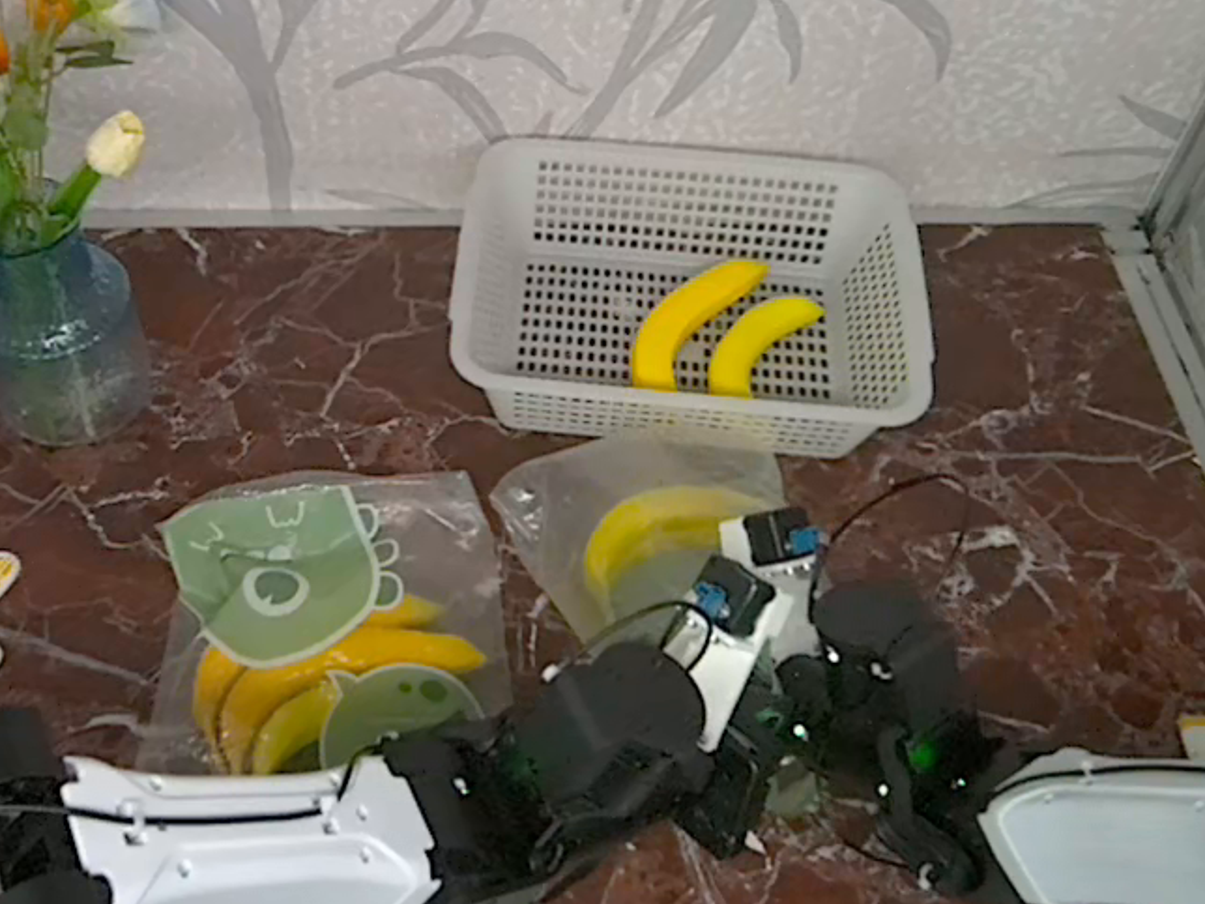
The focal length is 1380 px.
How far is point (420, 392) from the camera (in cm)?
111.8
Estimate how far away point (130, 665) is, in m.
0.958
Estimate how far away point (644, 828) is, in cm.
68.1
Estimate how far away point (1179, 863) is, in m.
0.554
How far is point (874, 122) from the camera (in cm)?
120.5
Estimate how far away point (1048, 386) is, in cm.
112.2
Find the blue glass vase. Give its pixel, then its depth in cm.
(55, 335), 100.2 cm
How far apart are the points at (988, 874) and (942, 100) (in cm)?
71.9
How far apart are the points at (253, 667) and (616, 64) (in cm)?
57.5
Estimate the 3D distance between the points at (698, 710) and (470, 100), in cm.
67.8
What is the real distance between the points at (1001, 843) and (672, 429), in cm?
43.3
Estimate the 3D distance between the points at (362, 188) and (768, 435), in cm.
43.9
